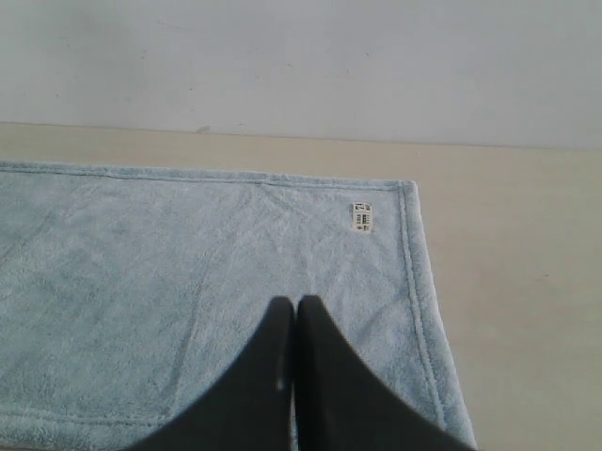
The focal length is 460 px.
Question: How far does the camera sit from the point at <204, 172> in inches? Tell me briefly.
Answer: The point at <204, 172> appears at a camera distance of 22.7 inches.

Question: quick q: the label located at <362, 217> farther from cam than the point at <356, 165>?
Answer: no

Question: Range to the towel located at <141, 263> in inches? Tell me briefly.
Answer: The distance from the camera to the towel located at <141, 263> is 16.9 inches.

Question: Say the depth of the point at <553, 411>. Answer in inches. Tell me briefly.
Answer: Measured from the camera, the point at <553, 411> is 12.2 inches away.

